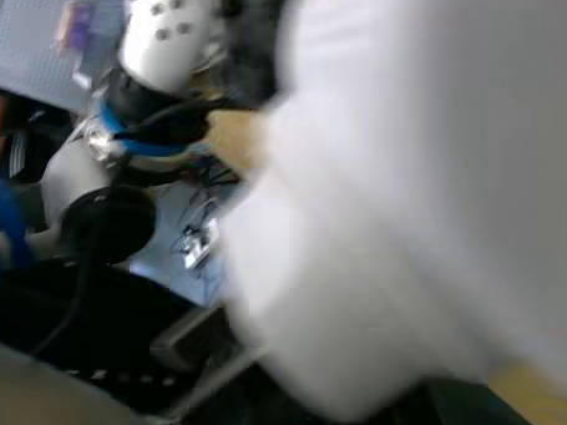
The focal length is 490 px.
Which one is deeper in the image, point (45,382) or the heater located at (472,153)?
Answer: point (45,382)
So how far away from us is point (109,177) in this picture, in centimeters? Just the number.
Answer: 29.0
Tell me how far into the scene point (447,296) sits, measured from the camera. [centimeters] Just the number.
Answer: 6.8
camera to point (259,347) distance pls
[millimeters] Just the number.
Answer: 73
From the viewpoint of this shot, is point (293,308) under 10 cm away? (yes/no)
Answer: Yes
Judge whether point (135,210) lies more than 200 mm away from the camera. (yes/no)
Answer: Yes
